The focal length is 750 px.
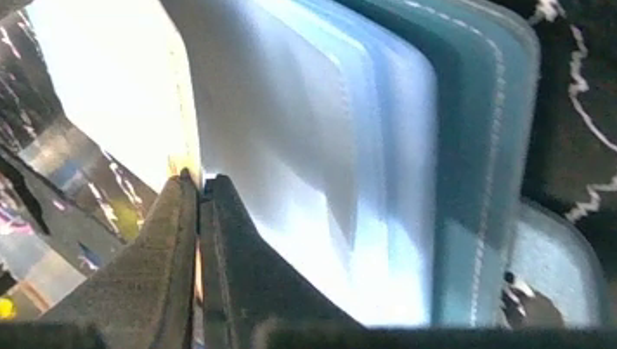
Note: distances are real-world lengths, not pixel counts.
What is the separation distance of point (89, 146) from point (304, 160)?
6.49 inches

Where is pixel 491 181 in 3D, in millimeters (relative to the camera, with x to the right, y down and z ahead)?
(28, 1, 122)

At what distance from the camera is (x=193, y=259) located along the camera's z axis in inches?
4.07

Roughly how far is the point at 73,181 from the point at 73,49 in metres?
0.18

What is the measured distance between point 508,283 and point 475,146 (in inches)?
1.64

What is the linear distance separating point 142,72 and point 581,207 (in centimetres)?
10.3

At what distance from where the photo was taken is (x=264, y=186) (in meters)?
0.18

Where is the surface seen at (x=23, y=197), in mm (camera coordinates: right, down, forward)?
(-192, 16, 490)

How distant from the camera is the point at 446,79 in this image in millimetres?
111

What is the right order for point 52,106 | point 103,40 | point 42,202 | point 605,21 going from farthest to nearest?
point 42,202 → point 52,106 → point 103,40 → point 605,21

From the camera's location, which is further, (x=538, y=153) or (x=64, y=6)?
(x=64, y=6)

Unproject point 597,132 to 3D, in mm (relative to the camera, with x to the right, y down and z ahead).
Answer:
(40, -6, 110)

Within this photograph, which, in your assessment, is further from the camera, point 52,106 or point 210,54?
point 52,106

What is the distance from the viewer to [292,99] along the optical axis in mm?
147

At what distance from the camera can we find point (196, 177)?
142 mm

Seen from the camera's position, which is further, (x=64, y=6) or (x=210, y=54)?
(x=64, y=6)

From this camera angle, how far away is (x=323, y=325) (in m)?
0.04

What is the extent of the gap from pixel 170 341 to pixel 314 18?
0.200 feet

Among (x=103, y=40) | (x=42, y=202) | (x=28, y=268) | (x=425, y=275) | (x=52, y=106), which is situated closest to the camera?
(x=425, y=275)

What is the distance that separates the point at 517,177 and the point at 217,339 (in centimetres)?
6.2

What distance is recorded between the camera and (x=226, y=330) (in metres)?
0.08

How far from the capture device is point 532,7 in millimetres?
101

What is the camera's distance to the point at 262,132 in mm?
167
